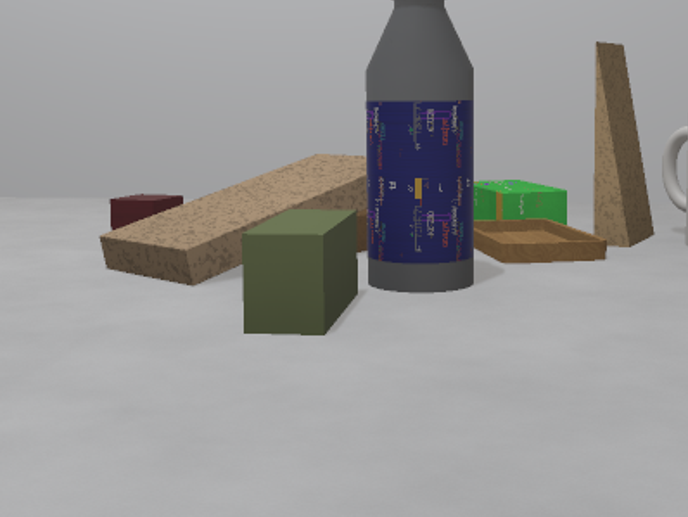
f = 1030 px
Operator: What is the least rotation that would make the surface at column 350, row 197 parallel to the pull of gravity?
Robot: ~0°
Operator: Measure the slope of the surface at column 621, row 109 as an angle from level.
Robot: ~80°
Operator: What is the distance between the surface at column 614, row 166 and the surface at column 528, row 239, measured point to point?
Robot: ~0.072 m
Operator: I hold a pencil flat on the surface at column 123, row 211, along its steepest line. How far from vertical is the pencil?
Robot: ~0°
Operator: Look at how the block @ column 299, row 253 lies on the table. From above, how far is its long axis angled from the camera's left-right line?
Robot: ~80°
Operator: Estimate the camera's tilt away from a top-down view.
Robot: ~81°
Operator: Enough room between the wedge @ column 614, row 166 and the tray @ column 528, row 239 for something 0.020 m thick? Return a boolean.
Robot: False
